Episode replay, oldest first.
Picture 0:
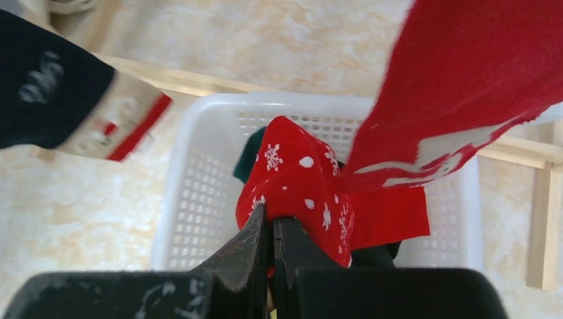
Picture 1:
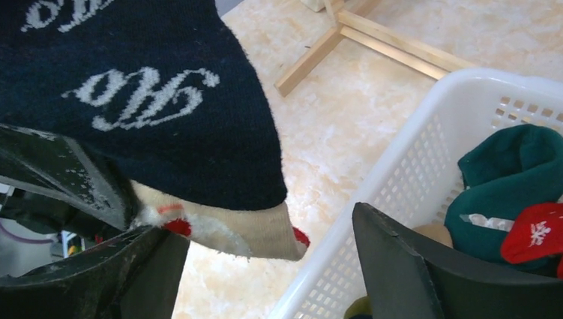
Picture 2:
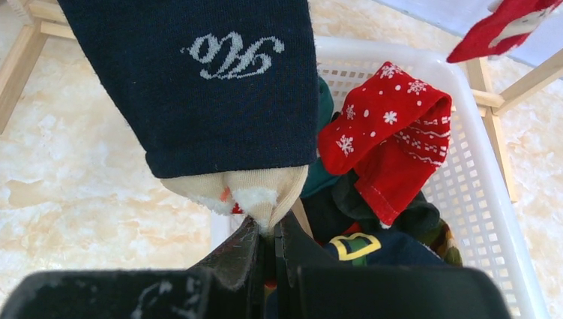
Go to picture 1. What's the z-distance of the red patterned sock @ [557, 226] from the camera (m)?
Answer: 0.212 meters.
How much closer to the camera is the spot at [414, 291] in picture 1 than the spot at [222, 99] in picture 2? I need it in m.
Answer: 0.028 meters.
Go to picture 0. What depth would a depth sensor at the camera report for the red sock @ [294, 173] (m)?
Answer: 0.143 meters.
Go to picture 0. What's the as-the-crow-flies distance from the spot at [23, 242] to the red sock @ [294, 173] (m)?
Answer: 0.423 meters.
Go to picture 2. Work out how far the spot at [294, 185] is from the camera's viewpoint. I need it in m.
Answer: 0.115 meters.
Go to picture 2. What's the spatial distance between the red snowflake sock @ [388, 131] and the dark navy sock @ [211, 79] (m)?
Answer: 0.190 meters.
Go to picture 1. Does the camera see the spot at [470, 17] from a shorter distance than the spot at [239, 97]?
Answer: No.
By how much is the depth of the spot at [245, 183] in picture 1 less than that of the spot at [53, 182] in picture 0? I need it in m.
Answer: 0.326 meters.
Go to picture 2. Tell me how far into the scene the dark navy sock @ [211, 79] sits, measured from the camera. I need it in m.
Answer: 0.110 meters.
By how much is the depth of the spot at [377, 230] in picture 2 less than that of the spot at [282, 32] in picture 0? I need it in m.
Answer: 0.142 meters.
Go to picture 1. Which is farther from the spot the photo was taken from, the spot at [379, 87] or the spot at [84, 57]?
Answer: The spot at [379, 87].
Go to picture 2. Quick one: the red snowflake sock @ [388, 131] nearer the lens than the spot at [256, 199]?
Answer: No.
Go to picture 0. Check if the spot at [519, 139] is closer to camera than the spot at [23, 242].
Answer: Yes.
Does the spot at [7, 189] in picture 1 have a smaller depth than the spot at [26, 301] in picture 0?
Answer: No.
